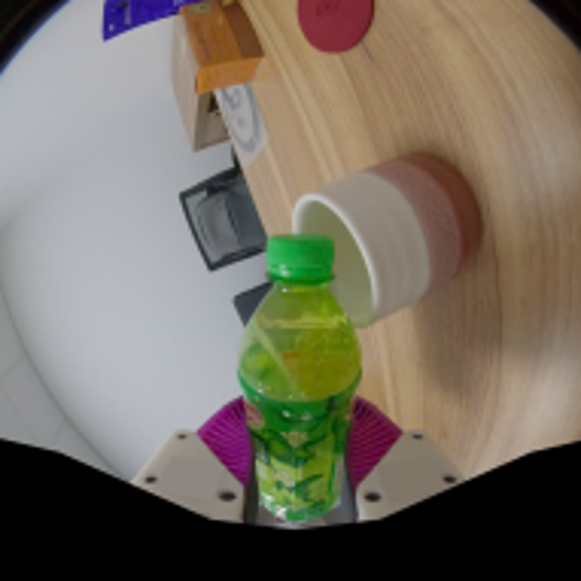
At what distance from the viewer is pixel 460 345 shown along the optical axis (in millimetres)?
167

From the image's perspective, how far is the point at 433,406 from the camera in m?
0.231

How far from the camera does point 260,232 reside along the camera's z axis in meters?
1.044

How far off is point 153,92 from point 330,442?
5.513 ft

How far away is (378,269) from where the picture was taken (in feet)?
0.316

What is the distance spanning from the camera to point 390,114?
0.131m

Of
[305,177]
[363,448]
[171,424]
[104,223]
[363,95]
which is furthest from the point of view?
[171,424]

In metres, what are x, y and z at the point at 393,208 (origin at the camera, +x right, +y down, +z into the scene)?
(0.042, -0.034, 0.100)

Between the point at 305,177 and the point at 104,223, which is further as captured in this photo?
the point at 104,223

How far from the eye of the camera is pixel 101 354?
4.591 ft

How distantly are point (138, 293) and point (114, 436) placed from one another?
1.287 m

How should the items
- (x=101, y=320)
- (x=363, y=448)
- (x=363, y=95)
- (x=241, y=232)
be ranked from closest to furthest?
(x=363, y=448), (x=363, y=95), (x=241, y=232), (x=101, y=320)

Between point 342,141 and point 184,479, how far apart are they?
0.770ft

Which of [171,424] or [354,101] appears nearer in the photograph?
[354,101]

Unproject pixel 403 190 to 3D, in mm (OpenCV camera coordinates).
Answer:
(49, -44, 104)

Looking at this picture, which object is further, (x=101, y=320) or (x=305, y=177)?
(x=101, y=320)

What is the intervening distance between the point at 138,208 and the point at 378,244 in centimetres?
158.0

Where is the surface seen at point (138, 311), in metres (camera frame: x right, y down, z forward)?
(-0.934, 0.132, 1.437)

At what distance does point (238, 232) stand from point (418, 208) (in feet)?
3.277

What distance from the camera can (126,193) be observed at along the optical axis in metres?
1.250

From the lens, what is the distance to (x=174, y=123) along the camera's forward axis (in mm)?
1225

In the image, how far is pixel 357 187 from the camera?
0.107m

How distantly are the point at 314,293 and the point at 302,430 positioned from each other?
55 mm
